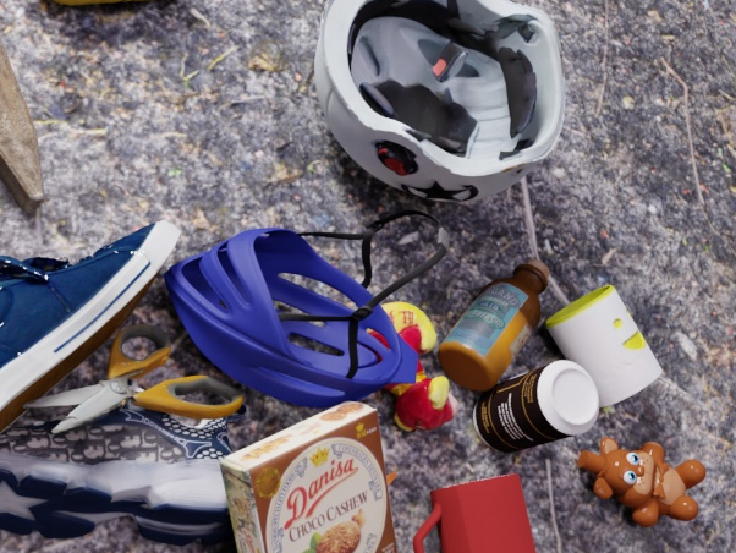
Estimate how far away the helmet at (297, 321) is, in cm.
98.7
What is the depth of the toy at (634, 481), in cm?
117.9
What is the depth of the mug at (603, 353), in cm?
119.5
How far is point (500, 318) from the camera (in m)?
1.124
